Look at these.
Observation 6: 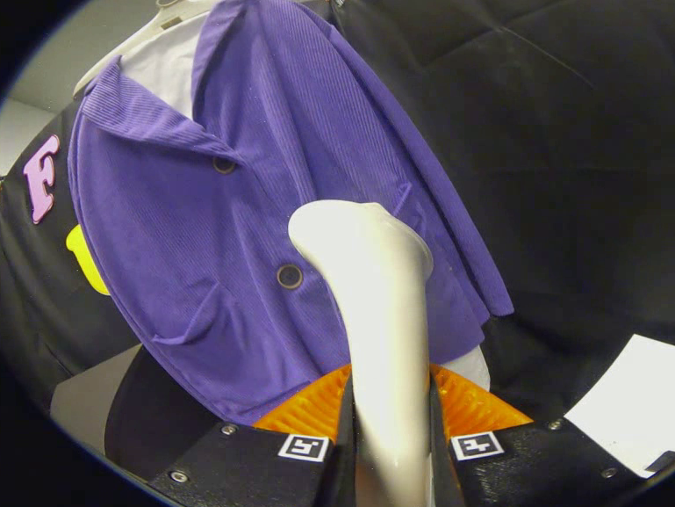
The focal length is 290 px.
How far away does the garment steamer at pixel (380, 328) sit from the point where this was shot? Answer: 0.115 metres
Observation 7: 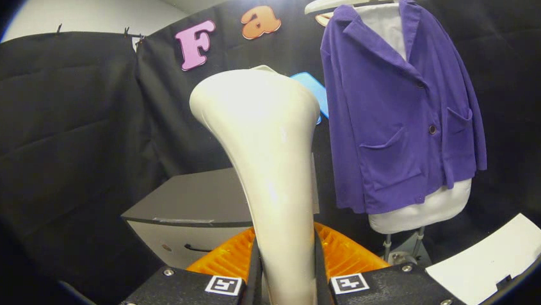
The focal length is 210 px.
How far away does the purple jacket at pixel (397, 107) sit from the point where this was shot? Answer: 0.426 metres
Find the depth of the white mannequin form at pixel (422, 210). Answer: 0.468 metres
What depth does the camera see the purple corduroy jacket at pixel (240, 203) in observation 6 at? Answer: 0.247 metres
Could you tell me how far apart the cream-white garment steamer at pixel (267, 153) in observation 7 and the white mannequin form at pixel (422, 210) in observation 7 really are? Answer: 0.593 metres
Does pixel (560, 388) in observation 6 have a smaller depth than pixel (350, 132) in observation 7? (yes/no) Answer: no
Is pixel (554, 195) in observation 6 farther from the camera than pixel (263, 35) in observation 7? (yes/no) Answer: no
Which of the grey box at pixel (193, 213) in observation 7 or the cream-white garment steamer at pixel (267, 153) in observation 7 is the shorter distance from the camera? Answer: the cream-white garment steamer
